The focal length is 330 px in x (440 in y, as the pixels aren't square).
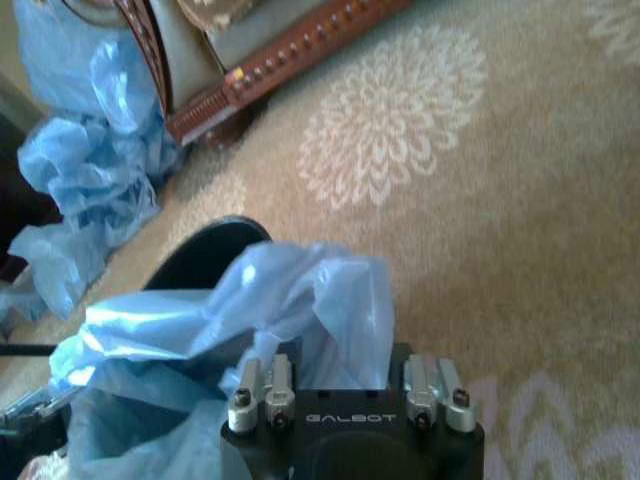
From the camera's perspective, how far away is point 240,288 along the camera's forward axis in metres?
0.230

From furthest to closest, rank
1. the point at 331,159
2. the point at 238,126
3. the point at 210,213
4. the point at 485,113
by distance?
the point at 238,126, the point at 210,213, the point at 331,159, the point at 485,113

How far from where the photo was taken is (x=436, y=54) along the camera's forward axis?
73.8 centimetres

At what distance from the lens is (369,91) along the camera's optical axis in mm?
811

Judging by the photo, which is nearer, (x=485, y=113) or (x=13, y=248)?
(x=485, y=113)

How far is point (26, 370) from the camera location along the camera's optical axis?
1101mm

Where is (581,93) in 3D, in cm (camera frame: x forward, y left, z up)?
(50.2, -40.0, 17.8)

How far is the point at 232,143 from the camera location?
1093 mm

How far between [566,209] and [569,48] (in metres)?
0.263

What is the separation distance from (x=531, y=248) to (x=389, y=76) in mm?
492

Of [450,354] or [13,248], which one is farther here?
[13,248]

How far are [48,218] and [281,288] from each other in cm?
212.5

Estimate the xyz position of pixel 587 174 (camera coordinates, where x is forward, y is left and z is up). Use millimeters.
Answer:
(440, -359, 74)

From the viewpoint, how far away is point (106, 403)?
27.4cm

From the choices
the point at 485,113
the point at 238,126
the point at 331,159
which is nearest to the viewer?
the point at 485,113

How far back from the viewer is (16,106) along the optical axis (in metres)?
1.872

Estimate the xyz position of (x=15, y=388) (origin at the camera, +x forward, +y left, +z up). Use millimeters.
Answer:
(1077, 1022, -353)

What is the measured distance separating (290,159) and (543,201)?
0.578 m

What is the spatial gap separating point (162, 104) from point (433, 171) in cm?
83.2

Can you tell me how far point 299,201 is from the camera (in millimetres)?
751

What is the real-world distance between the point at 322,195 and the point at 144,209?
771 mm

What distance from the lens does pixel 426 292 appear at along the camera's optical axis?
1.584 feet

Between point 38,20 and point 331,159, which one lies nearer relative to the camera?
point 331,159
